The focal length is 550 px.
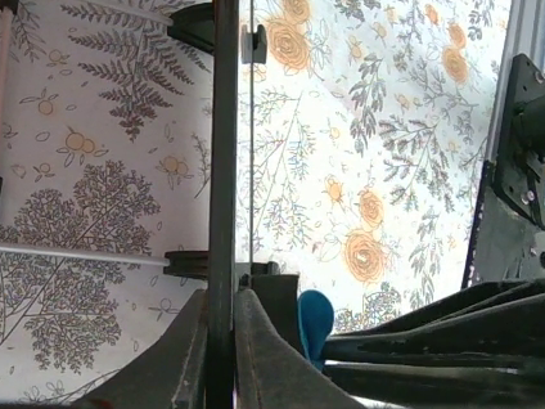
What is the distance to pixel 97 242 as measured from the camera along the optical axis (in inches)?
11.54

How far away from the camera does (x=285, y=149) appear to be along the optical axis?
15.65 inches

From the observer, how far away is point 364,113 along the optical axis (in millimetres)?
461

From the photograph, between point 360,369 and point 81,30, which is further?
point 81,30

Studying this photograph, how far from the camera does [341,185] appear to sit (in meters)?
0.421

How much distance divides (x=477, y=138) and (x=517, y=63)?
13.4cm

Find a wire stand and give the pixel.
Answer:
(71, 118)

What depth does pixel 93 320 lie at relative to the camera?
0.280 metres

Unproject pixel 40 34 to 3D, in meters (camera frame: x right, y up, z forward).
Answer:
(-0.132, 0.096, 0.307)

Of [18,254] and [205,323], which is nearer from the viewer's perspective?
[205,323]

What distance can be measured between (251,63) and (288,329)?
272 mm

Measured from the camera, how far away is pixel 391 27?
0.519 metres

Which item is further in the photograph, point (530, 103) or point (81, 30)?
point (530, 103)

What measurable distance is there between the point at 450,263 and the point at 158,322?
27.5 centimetres

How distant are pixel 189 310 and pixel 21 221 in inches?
7.28

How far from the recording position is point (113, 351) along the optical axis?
28.2 cm

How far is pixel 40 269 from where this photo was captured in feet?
0.888

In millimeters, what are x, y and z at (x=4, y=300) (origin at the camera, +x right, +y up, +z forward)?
(-130, -46, 257)
